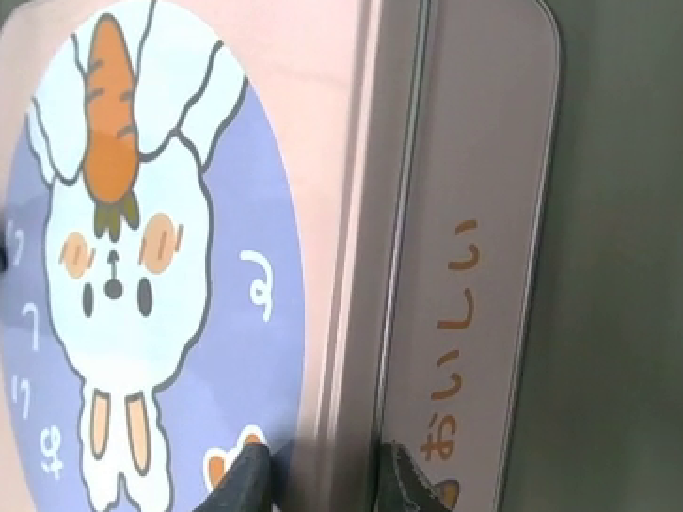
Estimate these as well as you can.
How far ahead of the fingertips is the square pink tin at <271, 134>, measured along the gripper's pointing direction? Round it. Estimated 4 cm.
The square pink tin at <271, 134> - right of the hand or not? no
